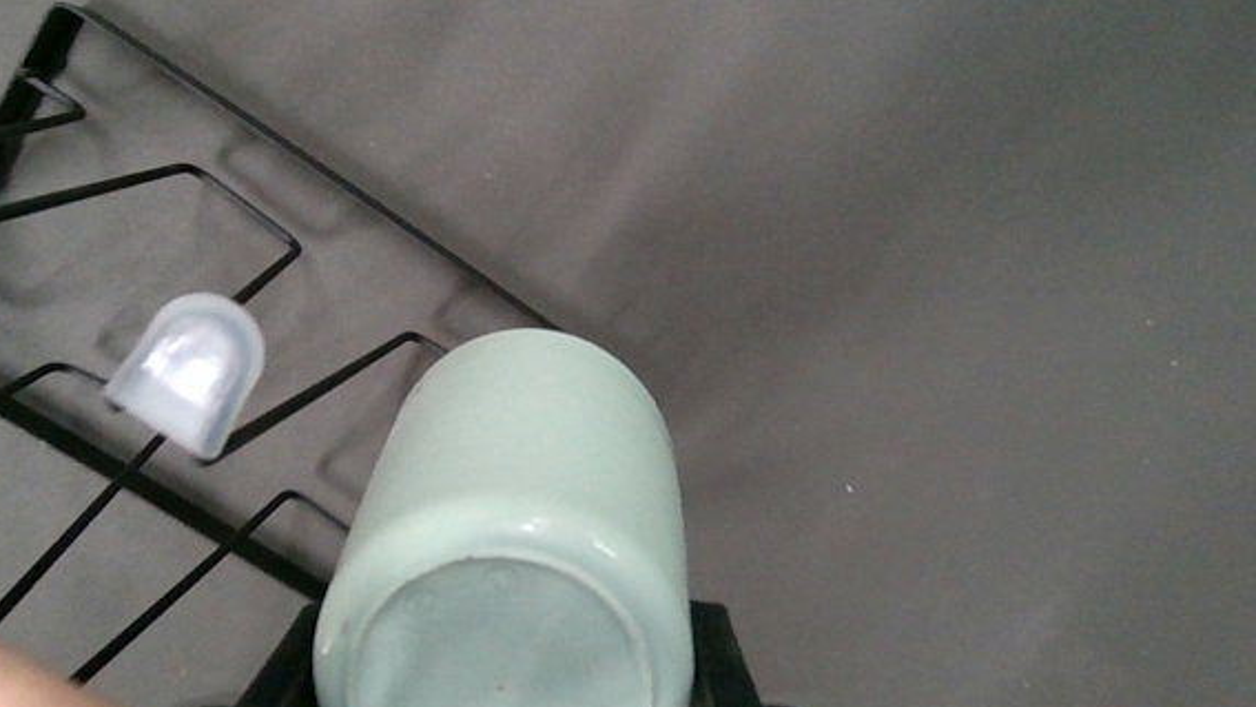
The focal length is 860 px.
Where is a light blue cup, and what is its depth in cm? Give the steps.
Position in the image: (506, 661)
Endpoints: (353, 530), (691, 657)
Size in pixels = √((691 − 353)² + (657 − 530)²) = 361 px
True size ≈ 5.3 cm
Depth = focal length × true size ÷ size in pixels = 860 × 5.3 ÷ 361 = 12.6 cm
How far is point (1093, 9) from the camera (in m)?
0.278
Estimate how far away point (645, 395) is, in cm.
18.4
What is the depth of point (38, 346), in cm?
28.8
